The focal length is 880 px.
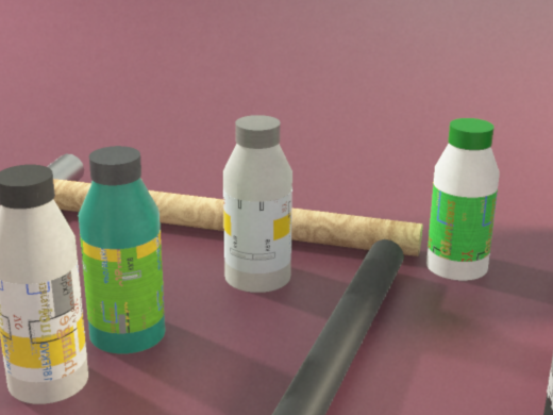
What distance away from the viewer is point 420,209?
2.436 feet

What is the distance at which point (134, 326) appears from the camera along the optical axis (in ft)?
1.771

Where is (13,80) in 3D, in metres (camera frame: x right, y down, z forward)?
(-0.321, -0.155, 1.069)

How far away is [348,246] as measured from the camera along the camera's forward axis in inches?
26.35

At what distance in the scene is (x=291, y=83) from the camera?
1065 mm

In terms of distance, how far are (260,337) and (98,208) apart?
0.135 metres

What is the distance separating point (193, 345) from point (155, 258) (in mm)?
64

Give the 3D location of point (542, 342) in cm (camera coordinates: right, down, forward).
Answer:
(17.0, 8.6, 56.3)

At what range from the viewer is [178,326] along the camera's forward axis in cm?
57.6

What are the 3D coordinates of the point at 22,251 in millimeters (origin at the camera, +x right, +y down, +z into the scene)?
(-133, 23, 462)

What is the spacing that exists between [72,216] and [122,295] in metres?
0.214

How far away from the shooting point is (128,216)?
1.680 ft

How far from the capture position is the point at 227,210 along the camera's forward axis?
1.977 feet

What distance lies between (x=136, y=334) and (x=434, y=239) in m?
0.227

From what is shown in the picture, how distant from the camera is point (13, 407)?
1.634 ft

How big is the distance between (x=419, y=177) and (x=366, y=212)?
9.4cm

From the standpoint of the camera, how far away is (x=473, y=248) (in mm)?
623
